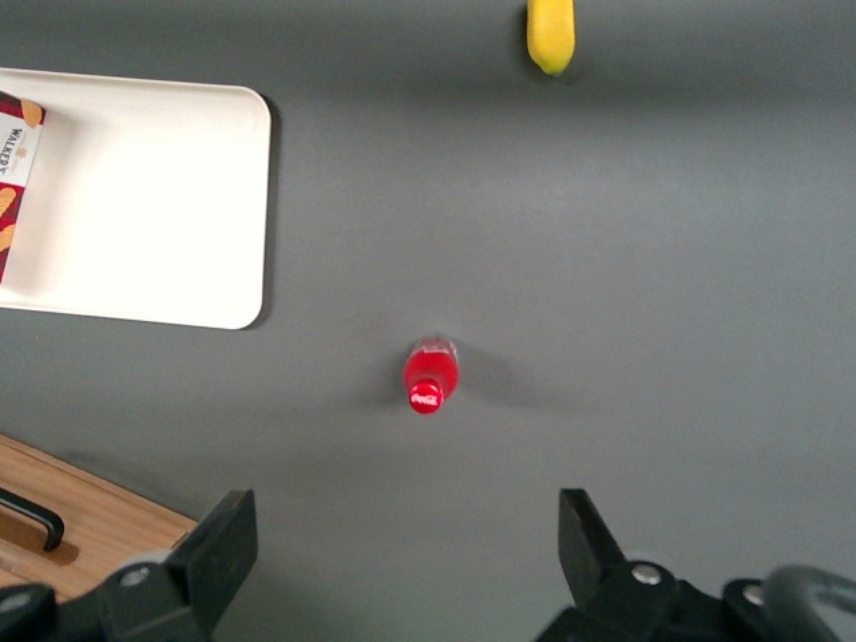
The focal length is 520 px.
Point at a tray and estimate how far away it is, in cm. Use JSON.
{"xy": [143, 207], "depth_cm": 58.5}
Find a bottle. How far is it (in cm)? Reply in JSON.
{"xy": [432, 361], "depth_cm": 45.8}
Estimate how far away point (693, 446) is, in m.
0.592
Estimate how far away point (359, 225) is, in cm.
57.7
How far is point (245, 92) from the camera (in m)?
0.565
